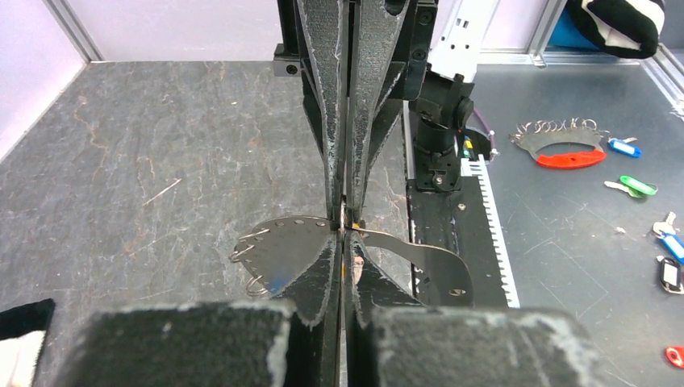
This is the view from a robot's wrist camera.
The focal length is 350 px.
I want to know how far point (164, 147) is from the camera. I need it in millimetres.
approximately 617 millimetres
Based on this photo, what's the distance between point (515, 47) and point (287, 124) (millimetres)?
approximately 535 millimetres
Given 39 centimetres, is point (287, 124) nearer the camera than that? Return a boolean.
false
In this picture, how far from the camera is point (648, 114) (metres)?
approximately 0.635 metres
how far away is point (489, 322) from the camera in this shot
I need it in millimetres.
approximately 32 millimetres
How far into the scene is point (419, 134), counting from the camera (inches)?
approximately 22.1 inches
